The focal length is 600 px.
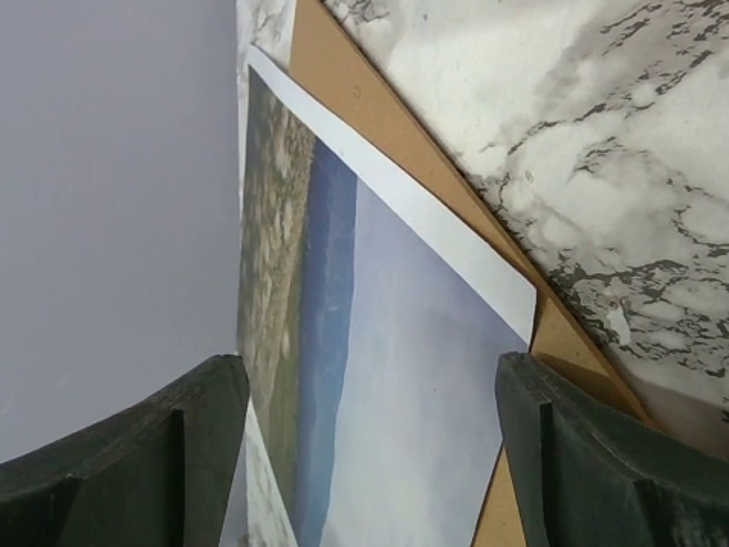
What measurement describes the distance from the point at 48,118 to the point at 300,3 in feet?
1.06

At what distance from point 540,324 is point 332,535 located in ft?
0.76

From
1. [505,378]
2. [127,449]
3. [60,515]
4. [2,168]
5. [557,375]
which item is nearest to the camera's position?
[60,515]

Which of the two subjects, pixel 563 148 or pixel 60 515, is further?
pixel 563 148

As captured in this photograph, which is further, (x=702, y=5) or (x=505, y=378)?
(x=505, y=378)

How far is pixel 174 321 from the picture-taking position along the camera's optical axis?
0.61m

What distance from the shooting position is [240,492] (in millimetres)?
664

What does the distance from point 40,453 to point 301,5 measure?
11.12 inches

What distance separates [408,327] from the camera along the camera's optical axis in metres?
0.22

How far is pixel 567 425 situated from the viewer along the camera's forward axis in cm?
9.3

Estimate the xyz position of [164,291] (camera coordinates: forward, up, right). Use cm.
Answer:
(60.0, -1.8, -19.6)

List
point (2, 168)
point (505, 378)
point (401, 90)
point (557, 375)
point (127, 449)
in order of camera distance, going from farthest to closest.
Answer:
point (2, 168) → point (401, 90) → point (505, 378) → point (557, 375) → point (127, 449)

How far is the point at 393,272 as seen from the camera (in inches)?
9.00

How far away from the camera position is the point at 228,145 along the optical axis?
0.59 metres

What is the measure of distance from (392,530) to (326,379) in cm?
9.6

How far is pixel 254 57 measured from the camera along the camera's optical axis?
1.493ft

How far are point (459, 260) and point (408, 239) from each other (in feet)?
0.12

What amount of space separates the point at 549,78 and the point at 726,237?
6.2 cm

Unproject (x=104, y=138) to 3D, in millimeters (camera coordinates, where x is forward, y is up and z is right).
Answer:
(554, 122, -234)

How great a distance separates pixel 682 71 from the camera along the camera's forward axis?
0.353ft

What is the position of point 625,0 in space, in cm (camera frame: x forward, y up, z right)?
(12.0, 5.5, 5.3)

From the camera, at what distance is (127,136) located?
0.56 metres
